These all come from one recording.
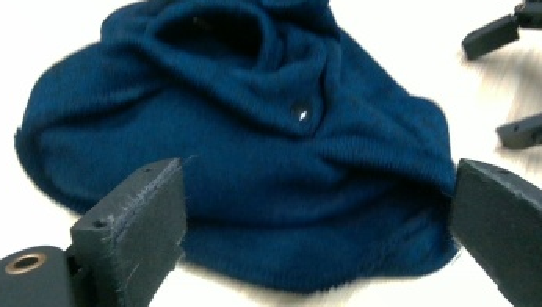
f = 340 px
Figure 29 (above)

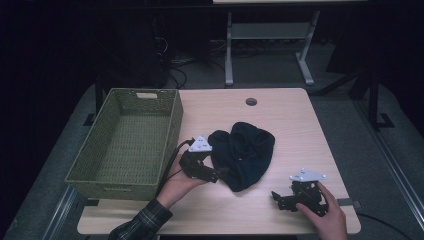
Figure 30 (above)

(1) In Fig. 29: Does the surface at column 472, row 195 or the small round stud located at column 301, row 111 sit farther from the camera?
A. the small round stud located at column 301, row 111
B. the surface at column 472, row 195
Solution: A
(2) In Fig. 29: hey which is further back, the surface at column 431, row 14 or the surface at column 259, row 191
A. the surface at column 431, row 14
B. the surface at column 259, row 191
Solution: A
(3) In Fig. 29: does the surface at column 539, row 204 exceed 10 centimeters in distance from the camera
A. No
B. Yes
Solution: A
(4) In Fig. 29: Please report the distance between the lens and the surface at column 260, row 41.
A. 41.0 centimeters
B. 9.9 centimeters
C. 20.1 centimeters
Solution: C
